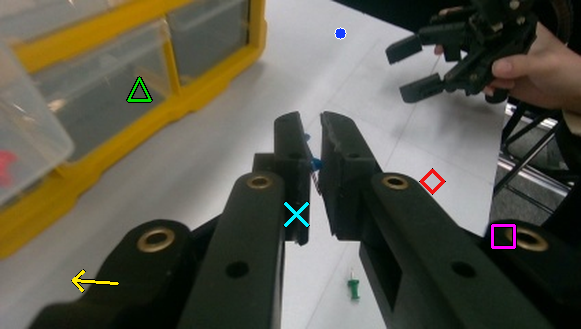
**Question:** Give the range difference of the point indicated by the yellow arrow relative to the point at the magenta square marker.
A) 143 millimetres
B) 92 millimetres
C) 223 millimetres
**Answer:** A

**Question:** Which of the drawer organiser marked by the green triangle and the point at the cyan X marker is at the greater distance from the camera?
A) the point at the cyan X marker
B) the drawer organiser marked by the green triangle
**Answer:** B

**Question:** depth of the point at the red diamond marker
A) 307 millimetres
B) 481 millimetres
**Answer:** A

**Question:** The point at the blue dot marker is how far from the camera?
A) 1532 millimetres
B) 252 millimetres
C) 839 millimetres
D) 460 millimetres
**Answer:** D

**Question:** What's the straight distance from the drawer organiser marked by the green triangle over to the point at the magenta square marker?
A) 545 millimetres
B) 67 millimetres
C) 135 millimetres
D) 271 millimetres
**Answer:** D

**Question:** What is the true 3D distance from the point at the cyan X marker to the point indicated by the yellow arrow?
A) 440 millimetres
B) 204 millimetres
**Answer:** B

